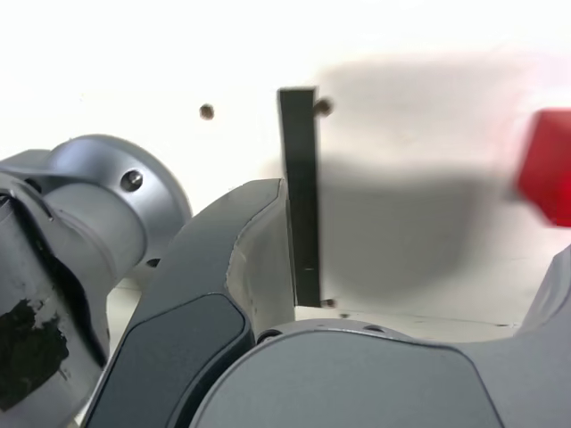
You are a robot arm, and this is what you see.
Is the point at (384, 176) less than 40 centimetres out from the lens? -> yes
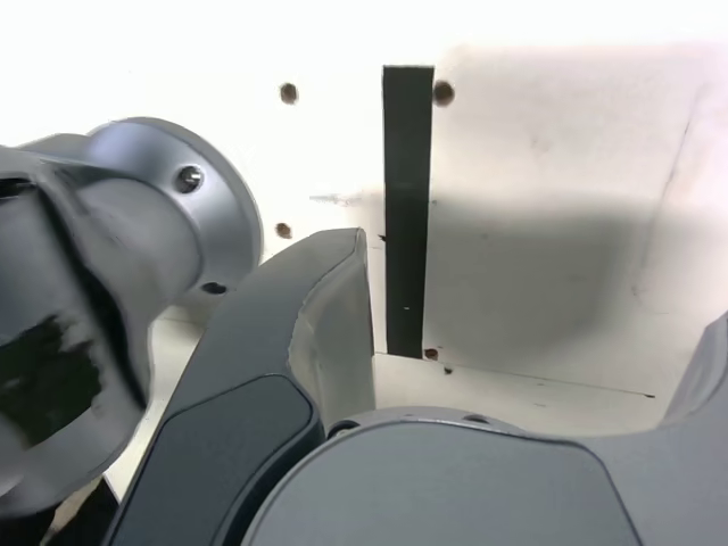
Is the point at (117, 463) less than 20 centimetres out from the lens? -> no
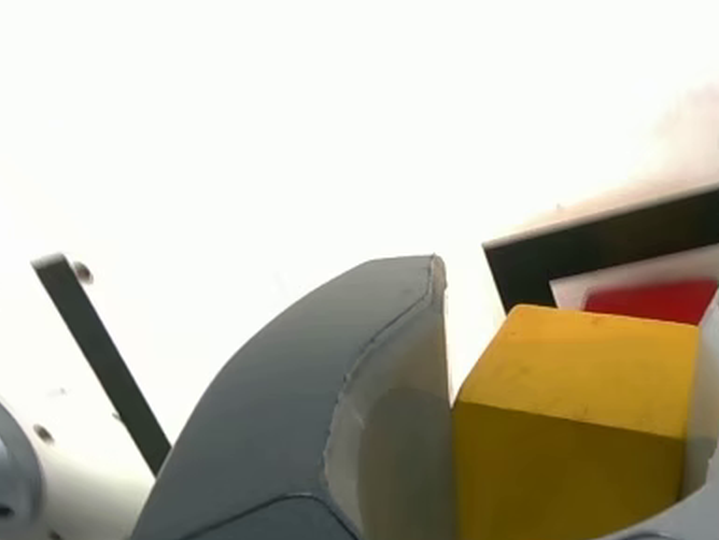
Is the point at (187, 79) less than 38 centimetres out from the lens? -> yes
